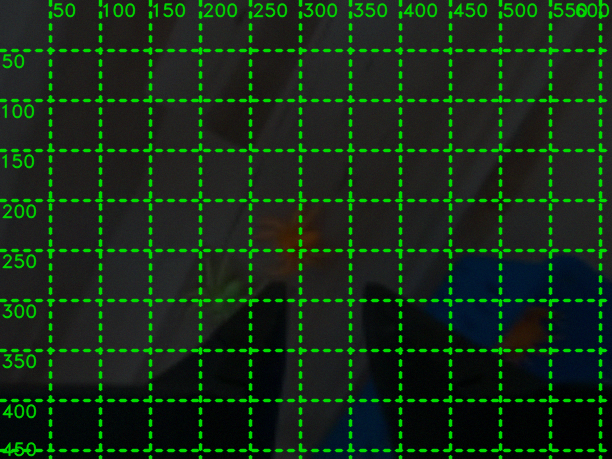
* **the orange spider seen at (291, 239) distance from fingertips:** 2 inches.
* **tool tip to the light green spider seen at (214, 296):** 3 inches.
